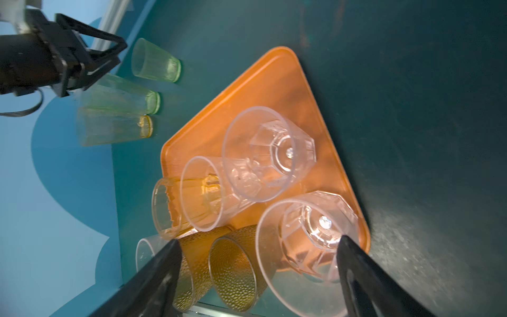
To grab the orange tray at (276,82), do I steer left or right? Right
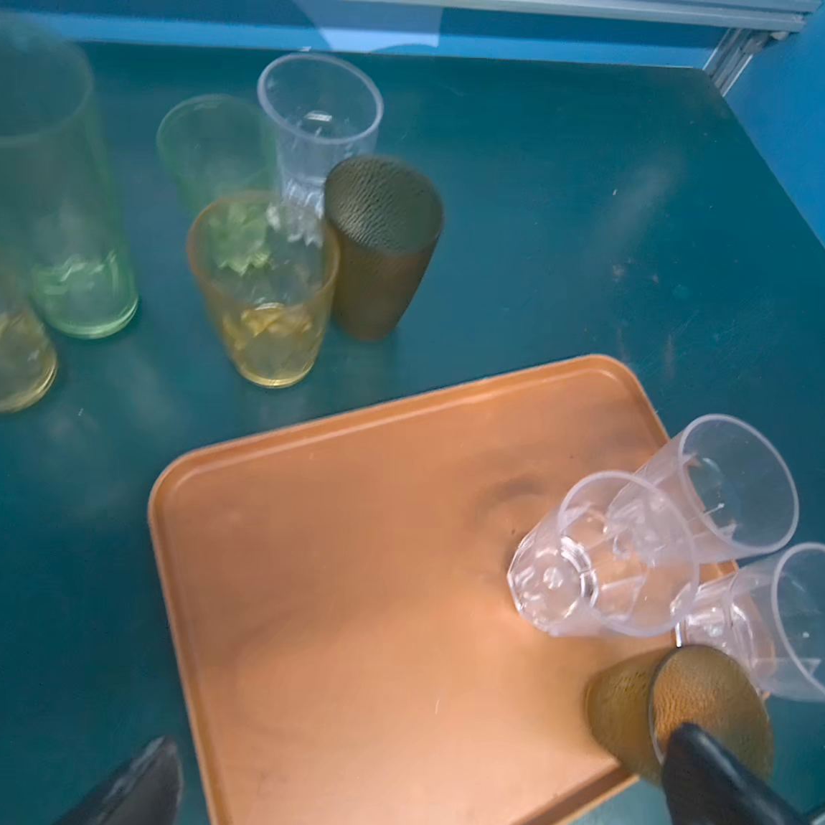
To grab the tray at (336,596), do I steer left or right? Left
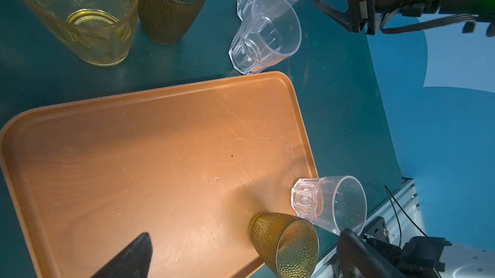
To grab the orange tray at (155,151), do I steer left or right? Left
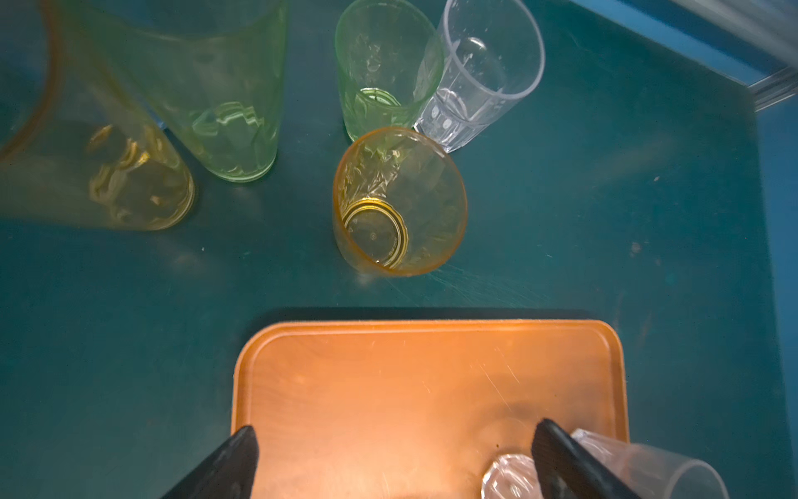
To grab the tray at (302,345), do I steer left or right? Left
